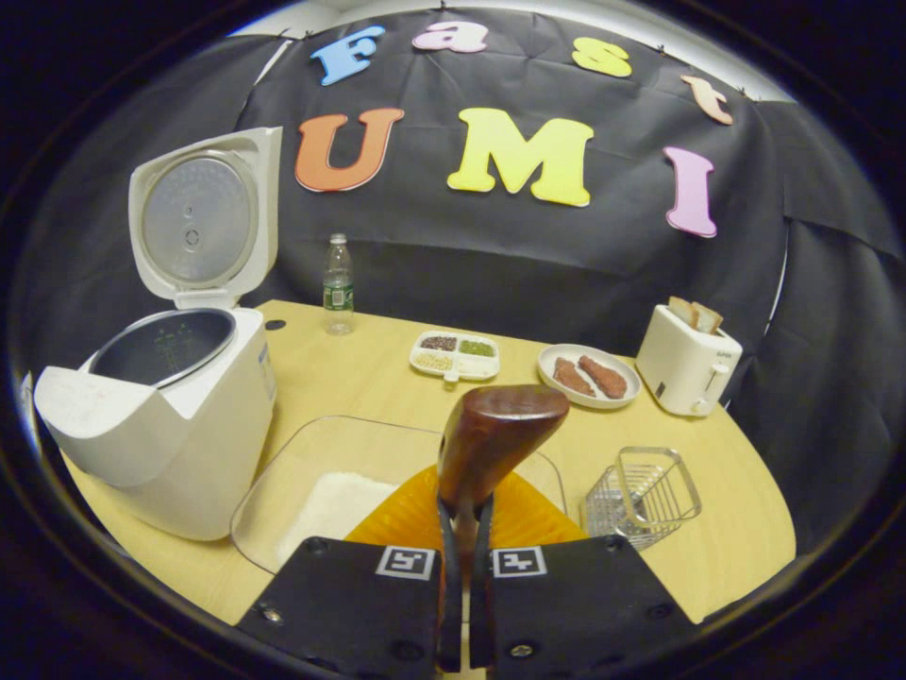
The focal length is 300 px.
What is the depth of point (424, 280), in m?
0.760
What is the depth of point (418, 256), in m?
0.738
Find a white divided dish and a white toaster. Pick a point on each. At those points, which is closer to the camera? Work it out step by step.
White divided dish: pixel (455, 356), depth: about 56.0 cm
White toaster: pixel (688, 361), depth: about 39.7 cm
Depths: 39.7 < 56.0
Closer to the camera: white toaster
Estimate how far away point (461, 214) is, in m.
0.690
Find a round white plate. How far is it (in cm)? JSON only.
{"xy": [589, 376], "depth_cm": 53.8}
